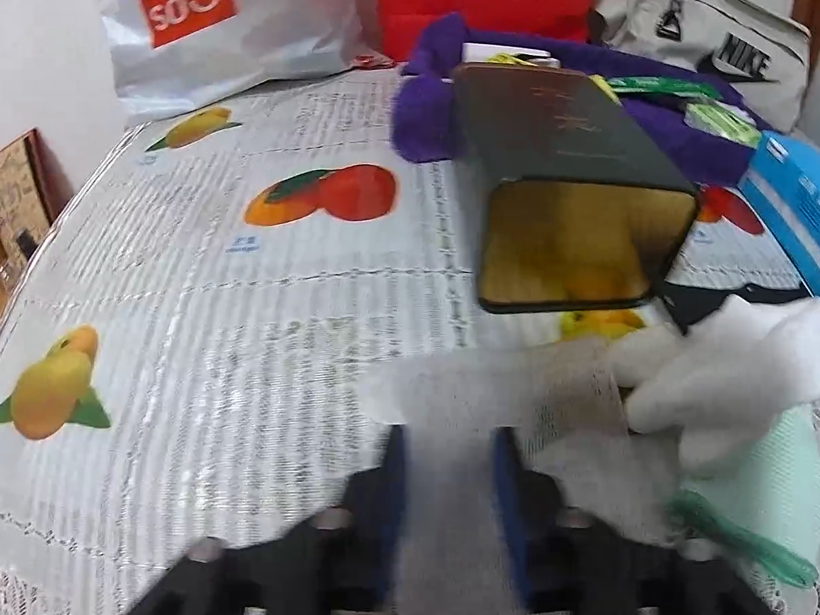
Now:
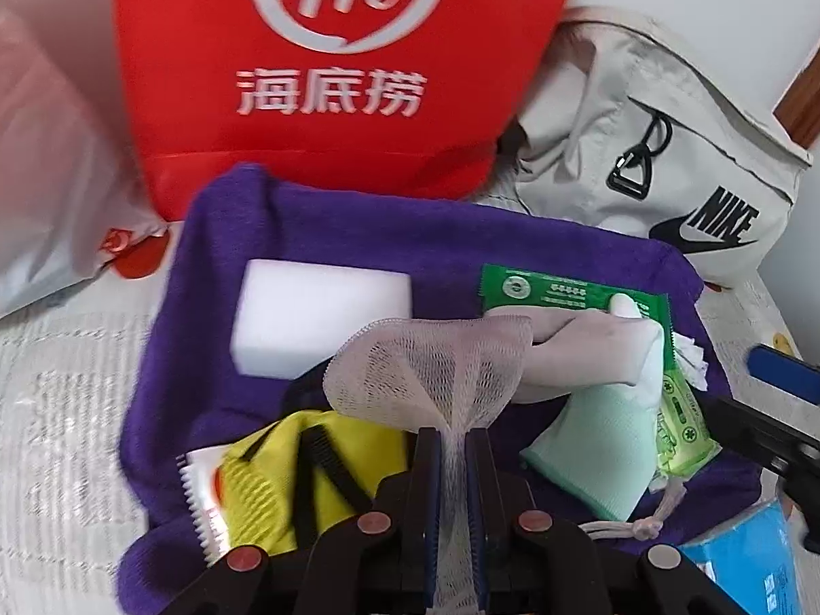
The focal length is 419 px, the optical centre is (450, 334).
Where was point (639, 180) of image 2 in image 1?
[674, 30]
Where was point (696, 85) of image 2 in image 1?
out of view
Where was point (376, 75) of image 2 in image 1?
out of view
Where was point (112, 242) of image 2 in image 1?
[359, 58]
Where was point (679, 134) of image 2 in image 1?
[689, 2]
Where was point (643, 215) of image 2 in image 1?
[687, 55]
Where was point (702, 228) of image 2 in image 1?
[729, 62]
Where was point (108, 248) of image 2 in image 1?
[358, 60]
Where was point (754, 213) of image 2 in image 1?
[765, 56]
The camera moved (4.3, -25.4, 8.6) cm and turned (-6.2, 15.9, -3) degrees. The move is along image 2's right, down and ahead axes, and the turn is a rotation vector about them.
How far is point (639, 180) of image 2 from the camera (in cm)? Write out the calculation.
Match in image 1: (674, 30)
Lens distortion: too large to triangulate
Depth by eye ≈ 25.4 cm
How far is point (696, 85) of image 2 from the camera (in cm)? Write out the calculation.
Match in image 1: out of view, so can't triangulate
Depth by eye ≈ 21.4 cm
